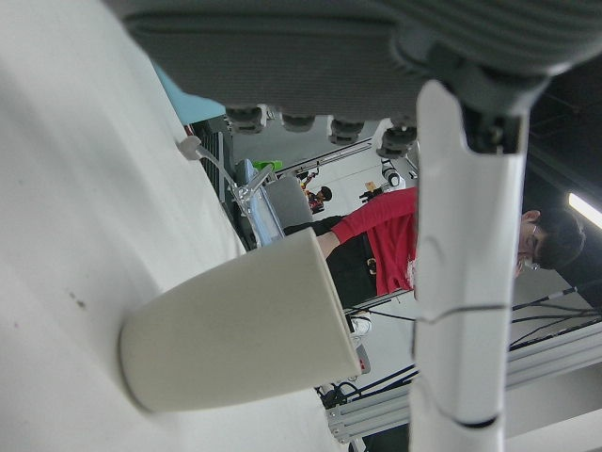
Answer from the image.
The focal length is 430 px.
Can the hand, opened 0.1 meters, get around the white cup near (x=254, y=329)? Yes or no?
Yes.
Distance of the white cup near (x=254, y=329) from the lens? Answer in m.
Roughly 0.189 meters.
